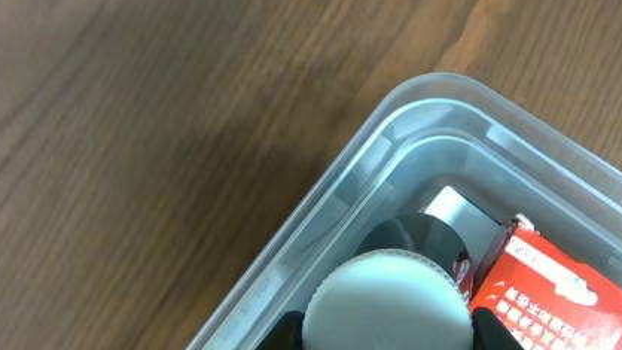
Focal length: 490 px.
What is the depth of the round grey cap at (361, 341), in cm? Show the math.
Physical size ≈ 2.9 cm
Endpoints: (302, 341), (470, 341)
Apparent size = 470 - 302 = 168 px
Depth = focal length × physical size / apparent size = 490 × 2.9 / 168 = 8.5 cm
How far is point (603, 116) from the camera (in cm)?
21.9
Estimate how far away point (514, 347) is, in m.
0.07
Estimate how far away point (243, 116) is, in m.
0.25
